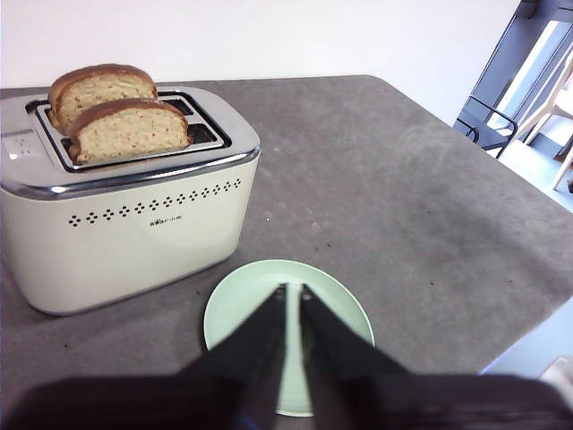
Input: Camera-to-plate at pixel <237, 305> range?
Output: Around 49.5 cm.
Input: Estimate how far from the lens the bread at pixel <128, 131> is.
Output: Around 35.8 cm.
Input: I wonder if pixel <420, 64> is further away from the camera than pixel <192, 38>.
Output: Yes.
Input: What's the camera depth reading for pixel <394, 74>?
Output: Around 133.8 cm.
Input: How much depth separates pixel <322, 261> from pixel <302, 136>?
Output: Around 26.1 cm.
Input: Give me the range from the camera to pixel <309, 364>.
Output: Around 10.5 cm.
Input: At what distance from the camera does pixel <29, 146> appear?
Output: Around 34.4 cm.
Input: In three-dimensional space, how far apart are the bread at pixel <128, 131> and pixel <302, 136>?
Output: Around 52.7 cm.
